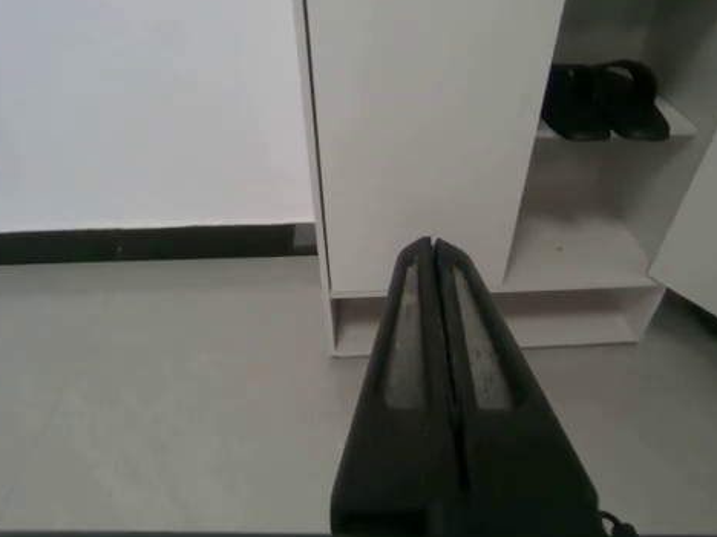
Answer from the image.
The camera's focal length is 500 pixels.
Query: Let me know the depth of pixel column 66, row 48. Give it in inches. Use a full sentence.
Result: In camera coordinates, pixel column 66, row 48 has a depth of 30.5in.
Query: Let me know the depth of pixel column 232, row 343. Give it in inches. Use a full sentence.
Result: In camera coordinates, pixel column 232, row 343 has a depth of 33.9in.
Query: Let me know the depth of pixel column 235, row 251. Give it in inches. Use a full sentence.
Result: In camera coordinates, pixel column 235, row 251 has a depth of 39.7in.
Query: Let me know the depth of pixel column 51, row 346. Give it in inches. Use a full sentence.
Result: In camera coordinates, pixel column 51, row 346 has a depth of 34.4in.
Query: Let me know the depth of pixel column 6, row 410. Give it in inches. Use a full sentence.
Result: In camera coordinates, pixel column 6, row 410 has a depth of 31.1in.
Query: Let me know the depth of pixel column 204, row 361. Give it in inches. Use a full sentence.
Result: In camera coordinates, pixel column 204, row 361 has a depth of 33.0in.
